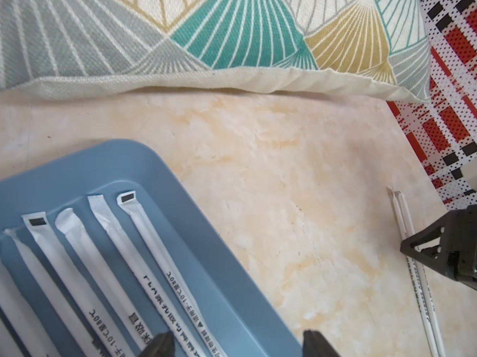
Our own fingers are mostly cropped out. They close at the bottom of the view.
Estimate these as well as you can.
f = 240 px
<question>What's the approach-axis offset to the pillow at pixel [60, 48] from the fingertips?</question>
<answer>Approximately 81mm.</answer>
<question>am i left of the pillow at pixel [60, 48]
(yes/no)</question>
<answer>No.</answer>
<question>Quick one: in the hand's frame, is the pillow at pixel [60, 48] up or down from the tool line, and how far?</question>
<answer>101mm up.</answer>
